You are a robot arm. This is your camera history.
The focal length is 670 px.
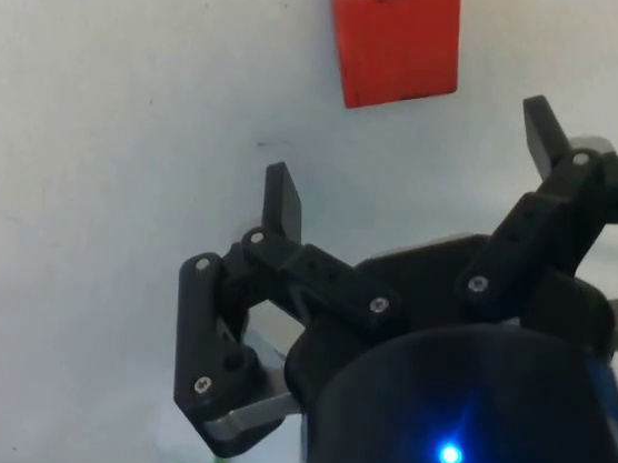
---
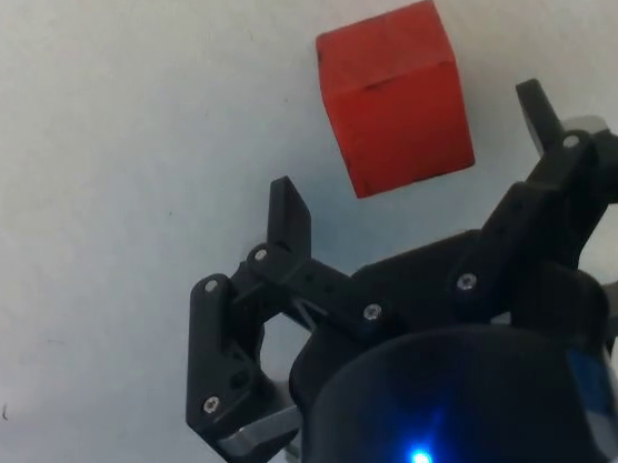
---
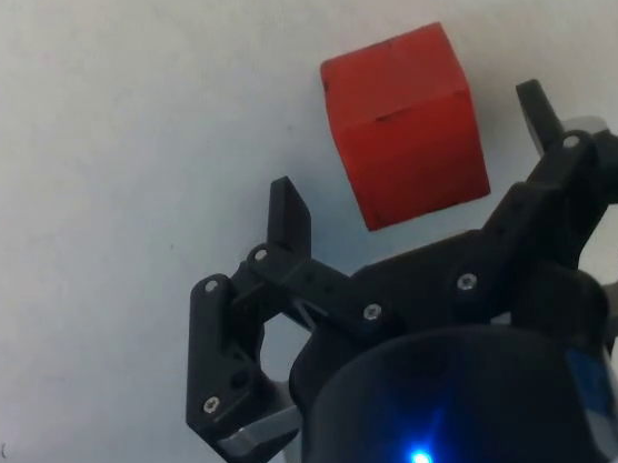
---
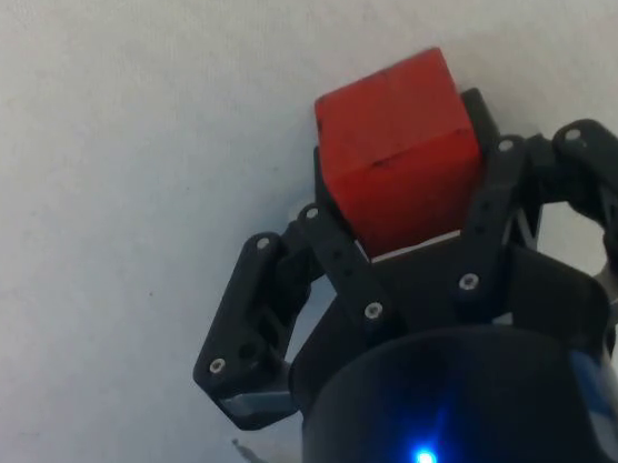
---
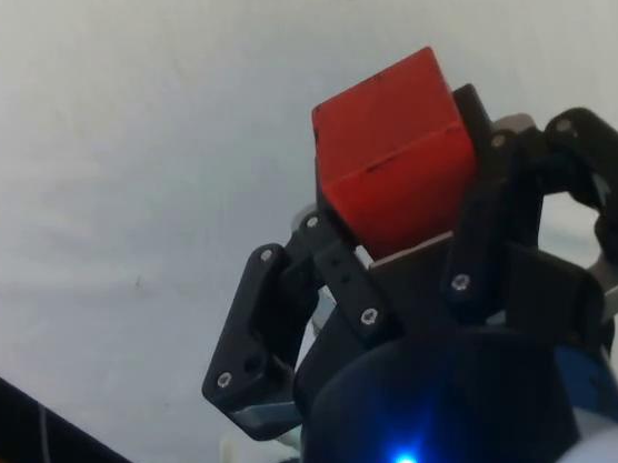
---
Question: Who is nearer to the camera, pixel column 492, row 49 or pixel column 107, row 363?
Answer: The nearer to the camera, of pixel column 492, row 49 and pixel column 107, row 363, is pixel column 492, row 49.

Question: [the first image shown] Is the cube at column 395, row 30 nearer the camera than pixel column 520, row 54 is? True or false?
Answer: True.

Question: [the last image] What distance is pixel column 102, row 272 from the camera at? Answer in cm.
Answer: The picture puts pixel column 102, row 272 at a depth of 65 centimetres.

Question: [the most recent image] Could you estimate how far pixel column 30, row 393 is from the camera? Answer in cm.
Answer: In camera coordinates, pixel column 30, row 393 has a depth of 78 centimetres.

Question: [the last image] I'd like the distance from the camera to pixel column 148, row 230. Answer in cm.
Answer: The estimated depth of pixel column 148, row 230 from the camera is 61 centimetres.

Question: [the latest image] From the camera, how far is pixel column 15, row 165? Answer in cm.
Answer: The z-distance from the camera to pixel column 15, row 165 is 57 centimetres.

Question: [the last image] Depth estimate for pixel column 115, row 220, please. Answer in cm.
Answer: The distance between the lens and pixel column 115, row 220 is 61 centimetres.

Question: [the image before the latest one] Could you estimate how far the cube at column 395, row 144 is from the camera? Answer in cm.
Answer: In camera coordinates, the cube at column 395, row 144 has a depth of 21 centimetres.

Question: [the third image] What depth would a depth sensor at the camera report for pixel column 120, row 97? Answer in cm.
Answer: The estimated depth of pixel column 120, row 97 from the camera is 27 centimetres.

